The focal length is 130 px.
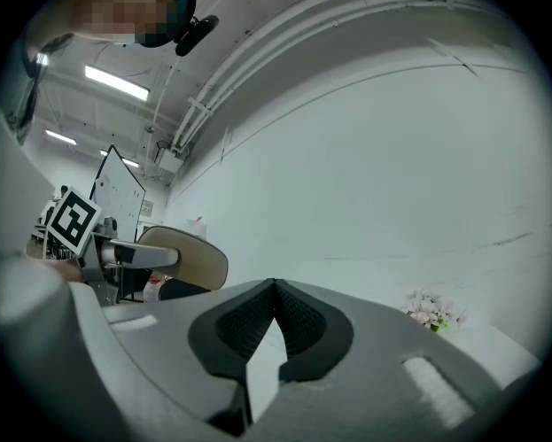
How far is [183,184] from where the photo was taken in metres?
2.415

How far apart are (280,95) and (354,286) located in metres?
1.611

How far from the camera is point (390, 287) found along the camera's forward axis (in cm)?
36.8

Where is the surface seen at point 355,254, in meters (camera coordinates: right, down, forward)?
(0.310, 0.133, 0.473)

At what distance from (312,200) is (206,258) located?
0.543m

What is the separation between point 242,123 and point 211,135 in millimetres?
1027

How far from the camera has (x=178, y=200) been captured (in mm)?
2463

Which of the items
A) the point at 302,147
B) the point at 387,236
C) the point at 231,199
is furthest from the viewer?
the point at 231,199

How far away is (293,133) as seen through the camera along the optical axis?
790mm

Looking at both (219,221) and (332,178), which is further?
(219,221)

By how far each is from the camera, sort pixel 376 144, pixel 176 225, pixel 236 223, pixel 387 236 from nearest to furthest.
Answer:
pixel 387 236 < pixel 376 144 < pixel 236 223 < pixel 176 225

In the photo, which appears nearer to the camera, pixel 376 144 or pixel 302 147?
pixel 376 144

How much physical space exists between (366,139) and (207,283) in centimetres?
78.7

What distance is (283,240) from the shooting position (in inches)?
27.32

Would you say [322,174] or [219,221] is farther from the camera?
[219,221]

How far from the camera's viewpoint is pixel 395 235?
39.3 cm

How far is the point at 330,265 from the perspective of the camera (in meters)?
0.527

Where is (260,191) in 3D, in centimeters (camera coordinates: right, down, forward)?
(-10.0, -19.3, 86.9)

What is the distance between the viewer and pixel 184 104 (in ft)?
5.019

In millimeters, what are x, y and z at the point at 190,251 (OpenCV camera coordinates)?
(-136, 49, 192)

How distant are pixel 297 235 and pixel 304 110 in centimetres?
86.3

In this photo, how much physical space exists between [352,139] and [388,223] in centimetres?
43.4

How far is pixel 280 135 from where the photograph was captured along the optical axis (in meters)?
0.867
